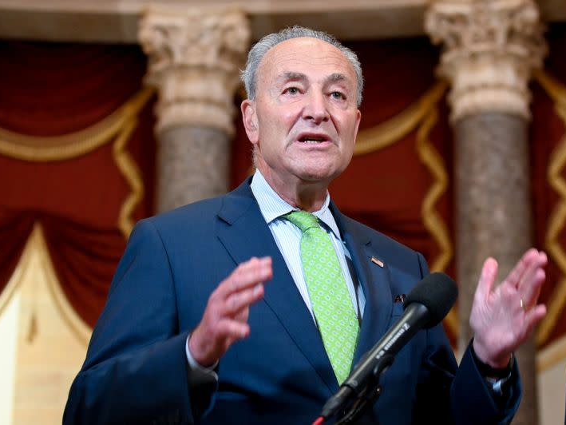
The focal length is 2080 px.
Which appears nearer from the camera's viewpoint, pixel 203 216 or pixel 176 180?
pixel 203 216

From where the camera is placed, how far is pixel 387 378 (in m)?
4.39

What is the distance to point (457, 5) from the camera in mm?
12763

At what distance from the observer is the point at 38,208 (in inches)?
534

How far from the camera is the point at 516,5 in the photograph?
1263 cm

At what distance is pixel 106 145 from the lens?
14.0 meters

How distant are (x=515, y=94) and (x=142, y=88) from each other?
2.81m

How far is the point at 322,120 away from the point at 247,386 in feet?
2.82

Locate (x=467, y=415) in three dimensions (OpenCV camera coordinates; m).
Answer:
(0.38, 0.42, 4.29)

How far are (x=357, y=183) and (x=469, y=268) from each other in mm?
1769

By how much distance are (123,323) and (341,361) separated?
18.3 inches

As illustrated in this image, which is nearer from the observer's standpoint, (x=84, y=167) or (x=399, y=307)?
(x=399, y=307)

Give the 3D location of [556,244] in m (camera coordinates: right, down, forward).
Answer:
(1.68, 0.19, 12.81)

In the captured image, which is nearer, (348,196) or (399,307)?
(399,307)

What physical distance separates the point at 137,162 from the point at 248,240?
950 cm

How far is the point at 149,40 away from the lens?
13.2 m

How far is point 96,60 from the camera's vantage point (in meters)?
14.2

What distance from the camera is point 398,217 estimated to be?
43.8ft

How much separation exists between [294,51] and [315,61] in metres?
0.08

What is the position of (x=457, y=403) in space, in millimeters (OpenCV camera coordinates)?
(362, 396, 4340)

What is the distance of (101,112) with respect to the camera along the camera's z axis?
14.1 metres
